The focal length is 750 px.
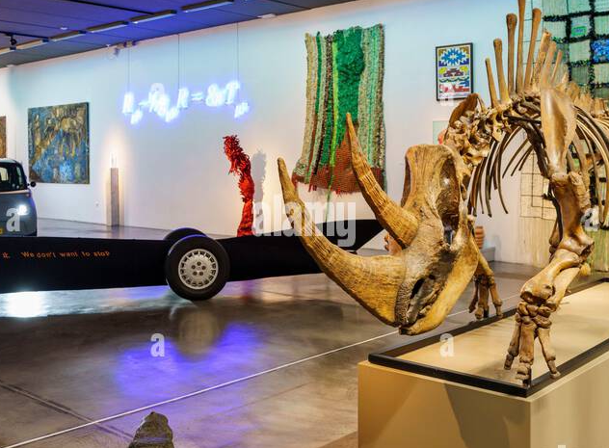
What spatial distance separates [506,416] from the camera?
9.05ft

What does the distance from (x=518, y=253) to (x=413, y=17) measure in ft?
12.2

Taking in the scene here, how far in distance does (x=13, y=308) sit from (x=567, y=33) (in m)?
7.20

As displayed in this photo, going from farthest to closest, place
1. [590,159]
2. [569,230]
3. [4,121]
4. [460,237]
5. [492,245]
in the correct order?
[4,121] > [492,245] > [590,159] > [569,230] > [460,237]

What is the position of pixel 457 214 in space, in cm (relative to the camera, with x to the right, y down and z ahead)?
(58, -3, 286)

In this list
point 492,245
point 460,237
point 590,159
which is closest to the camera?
point 460,237

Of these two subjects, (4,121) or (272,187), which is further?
(4,121)

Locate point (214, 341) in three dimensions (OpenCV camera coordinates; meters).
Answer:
(-0.72, 0.95, 6.00)

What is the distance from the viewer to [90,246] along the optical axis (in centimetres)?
722

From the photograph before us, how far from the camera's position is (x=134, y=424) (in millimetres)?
4076

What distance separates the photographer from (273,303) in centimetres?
775

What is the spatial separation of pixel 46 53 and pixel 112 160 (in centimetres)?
294

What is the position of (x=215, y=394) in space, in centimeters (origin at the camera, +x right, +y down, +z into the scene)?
(-55, 105, 458)

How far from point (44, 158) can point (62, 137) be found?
3.07 feet

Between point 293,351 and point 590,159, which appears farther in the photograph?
point 293,351

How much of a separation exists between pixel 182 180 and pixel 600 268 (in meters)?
8.05

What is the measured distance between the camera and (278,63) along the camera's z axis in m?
12.8

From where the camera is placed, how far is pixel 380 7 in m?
11.5

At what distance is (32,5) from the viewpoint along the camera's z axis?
11852 millimetres

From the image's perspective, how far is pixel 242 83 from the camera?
1335 cm

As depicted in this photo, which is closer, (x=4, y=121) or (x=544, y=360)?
(x=544, y=360)

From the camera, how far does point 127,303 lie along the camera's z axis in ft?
25.8

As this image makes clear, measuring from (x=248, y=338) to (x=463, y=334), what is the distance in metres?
2.68
